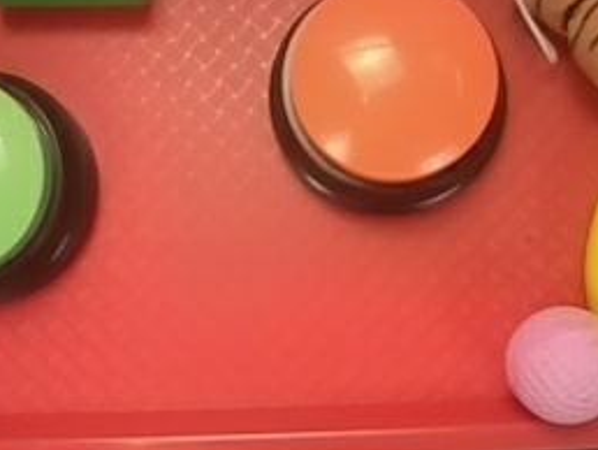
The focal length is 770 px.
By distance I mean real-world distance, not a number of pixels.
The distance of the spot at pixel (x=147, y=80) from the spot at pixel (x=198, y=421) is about one hundred thirty-four millimetres.
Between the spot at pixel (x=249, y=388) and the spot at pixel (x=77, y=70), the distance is one hundred forty-two millimetres.
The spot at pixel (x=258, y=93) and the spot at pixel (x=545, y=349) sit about one hundred forty-seven millimetres from each other.
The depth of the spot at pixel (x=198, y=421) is two hundred ninety-three millimetres.
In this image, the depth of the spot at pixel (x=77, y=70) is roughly three hundred ten millimetres.
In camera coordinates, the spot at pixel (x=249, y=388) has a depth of two hundred ninety-seven millimetres.
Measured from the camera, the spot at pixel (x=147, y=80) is three hundred eight millimetres away.
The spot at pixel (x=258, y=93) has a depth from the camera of three hundred six millimetres.
